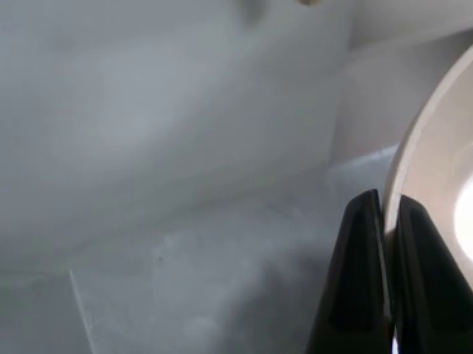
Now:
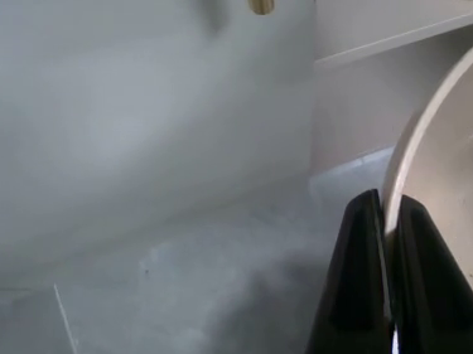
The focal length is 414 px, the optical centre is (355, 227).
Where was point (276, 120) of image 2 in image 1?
[302, 113]
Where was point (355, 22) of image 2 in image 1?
[386, 15]
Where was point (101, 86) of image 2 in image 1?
[134, 76]
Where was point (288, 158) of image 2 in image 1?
[308, 150]
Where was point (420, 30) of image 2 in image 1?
[452, 26]
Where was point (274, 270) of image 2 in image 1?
[287, 261]
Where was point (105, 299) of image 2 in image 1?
[118, 284]
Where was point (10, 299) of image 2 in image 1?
[27, 282]
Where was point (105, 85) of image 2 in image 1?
[138, 75]
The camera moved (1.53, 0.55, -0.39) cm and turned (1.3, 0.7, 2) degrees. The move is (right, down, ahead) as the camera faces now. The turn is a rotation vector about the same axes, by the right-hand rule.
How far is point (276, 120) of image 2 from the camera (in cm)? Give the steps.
Match in image 1: (302, 113)
Lens distortion: small
Without the rotation = (302, 113) rotated by (-1.3, -0.7, -2) degrees = (293, 125)
Disparity in x = 293 - 276 = 17 px
Pixels from centre = 293 - 355 = -62 px
Depth = (focal length * move right - pixels from centre * move ahead) / disparity = (414 * 1.53 - (-62) * (-0.39)) / 17 = (633.42 - 24.18) / 17 = 609.24 / 17 = 35.8 cm
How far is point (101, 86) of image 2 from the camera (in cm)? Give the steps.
Match in image 1: (134, 76)
Lens distortion: small
Without the rotation = (134, 76) rotated by (-1.3, -0.7, -2) degrees = (124, 93)
Disparity in x = 124 - 101 = 23 px
Pixels from centre = 124 - 355 = -231 px
Depth = (focal length * move right - pixels from centre * move ahead) / disparity = (414 * 1.53 - (-231) * (-0.39)) / 23 = (633.42 - 90.09) / 23 = 543.33 / 23 = 23.6 cm
